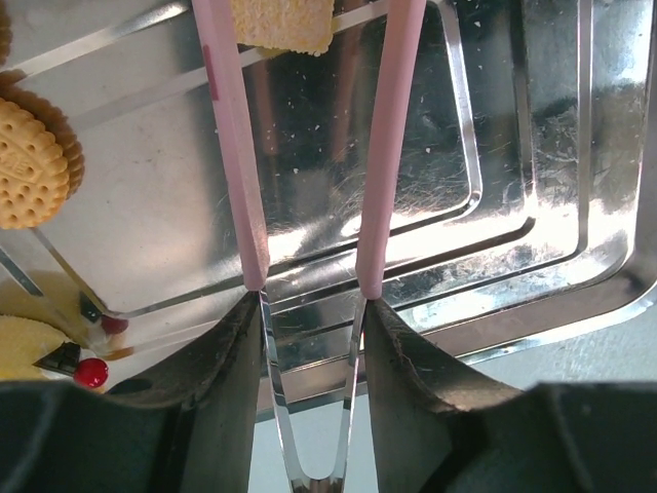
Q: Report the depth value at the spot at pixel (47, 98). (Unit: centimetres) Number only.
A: 15.0
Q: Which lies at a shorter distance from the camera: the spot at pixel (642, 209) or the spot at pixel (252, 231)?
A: spot at pixel (252, 231)
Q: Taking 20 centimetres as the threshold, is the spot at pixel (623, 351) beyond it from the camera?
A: yes
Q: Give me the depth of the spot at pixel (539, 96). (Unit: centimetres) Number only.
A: 16.4
